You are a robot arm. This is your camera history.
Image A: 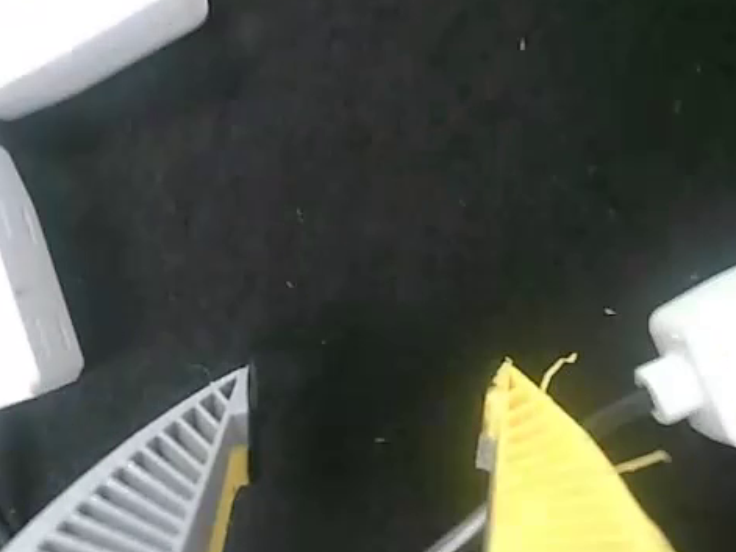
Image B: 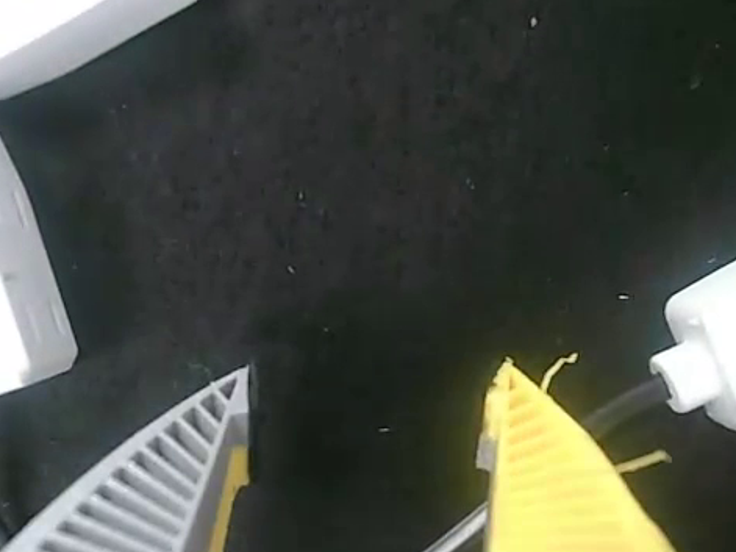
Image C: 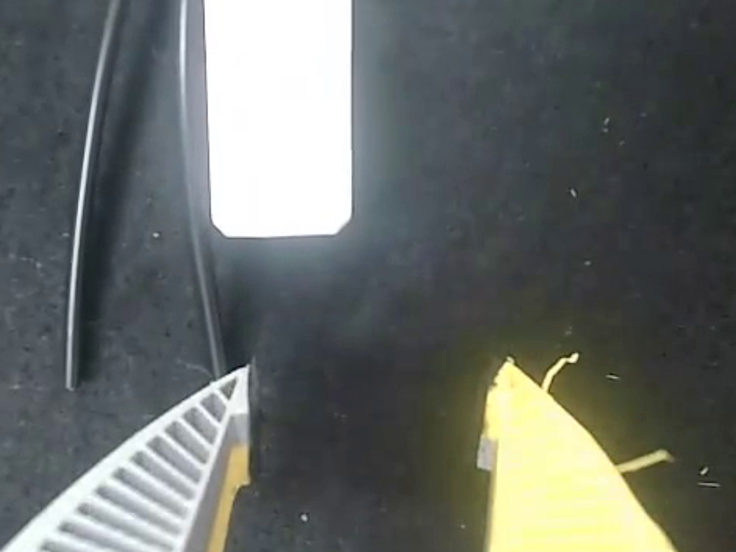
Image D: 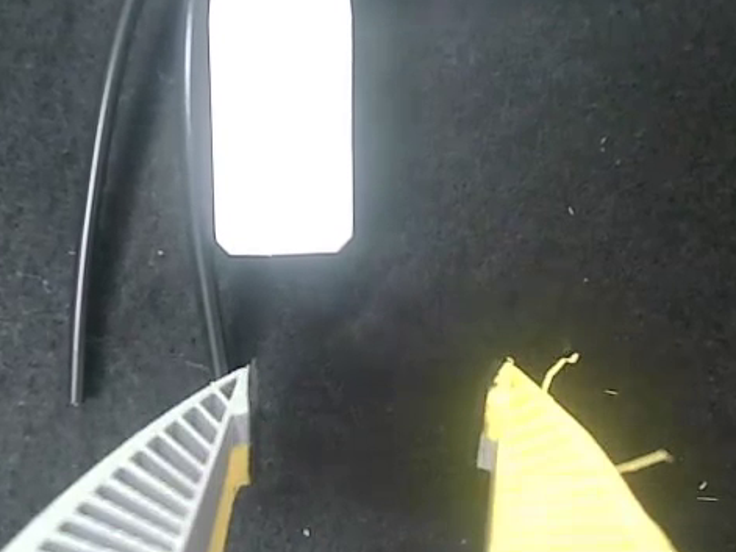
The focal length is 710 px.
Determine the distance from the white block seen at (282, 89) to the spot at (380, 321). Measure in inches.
Approximately 2.0 inches.

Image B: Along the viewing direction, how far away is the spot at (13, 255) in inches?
Approximately 4.6 inches.

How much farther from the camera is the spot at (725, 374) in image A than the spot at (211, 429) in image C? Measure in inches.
1.2 inches.

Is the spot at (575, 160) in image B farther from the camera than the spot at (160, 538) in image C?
Yes.

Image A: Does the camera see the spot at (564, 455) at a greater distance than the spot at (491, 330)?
No.

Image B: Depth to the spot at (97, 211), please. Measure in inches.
Approximately 5.4 inches.

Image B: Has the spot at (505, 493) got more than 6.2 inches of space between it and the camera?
No.

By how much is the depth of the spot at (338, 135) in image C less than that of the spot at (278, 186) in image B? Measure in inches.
1.4 inches.

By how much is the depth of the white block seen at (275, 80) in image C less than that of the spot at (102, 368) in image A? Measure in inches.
1.5 inches.

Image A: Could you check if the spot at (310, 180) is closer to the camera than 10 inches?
Yes.

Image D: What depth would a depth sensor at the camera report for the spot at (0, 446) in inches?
Approximately 5.4 inches.

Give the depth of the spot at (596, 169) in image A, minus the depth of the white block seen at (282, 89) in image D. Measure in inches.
1.7 inches.

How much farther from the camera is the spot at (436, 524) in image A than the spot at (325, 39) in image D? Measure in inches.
1.5 inches.

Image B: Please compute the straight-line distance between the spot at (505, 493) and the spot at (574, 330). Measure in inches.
Approximately 2.2 inches.

